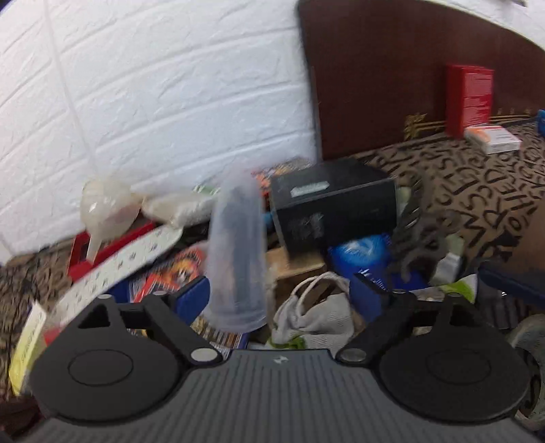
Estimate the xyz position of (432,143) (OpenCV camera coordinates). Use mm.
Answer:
(253, -138, 357)

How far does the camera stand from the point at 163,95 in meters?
0.290

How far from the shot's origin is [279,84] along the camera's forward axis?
0.321m

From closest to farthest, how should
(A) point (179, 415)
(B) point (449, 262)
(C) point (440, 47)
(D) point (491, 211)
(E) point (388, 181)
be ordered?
(A) point (179, 415)
(B) point (449, 262)
(E) point (388, 181)
(D) point (491, 211)
(C) point (440, 47)

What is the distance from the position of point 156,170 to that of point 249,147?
150 mm

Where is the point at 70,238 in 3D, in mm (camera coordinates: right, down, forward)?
(-371, 21, 340)

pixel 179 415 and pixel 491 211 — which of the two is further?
pixel 491 211

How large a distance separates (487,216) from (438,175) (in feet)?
0.305

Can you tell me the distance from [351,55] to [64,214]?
0.547 meters

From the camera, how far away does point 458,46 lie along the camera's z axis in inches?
11.21

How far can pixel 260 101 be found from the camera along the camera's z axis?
33.1 centimetres

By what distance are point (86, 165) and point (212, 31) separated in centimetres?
27.5

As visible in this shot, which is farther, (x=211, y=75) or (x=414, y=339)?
(x=211, y=75)

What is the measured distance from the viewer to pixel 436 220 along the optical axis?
194 mm

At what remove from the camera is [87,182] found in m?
0.330

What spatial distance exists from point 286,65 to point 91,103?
0.939ft

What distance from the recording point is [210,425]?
3.9 cm

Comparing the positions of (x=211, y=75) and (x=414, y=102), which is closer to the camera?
(x=211, y=75)

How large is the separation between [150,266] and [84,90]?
279 mm

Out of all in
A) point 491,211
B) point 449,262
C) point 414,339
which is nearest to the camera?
point 414,339

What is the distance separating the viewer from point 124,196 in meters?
0.290

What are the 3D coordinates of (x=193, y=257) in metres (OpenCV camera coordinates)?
(-0.076, 0.027, 0.215)

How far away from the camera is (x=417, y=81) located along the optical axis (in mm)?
329
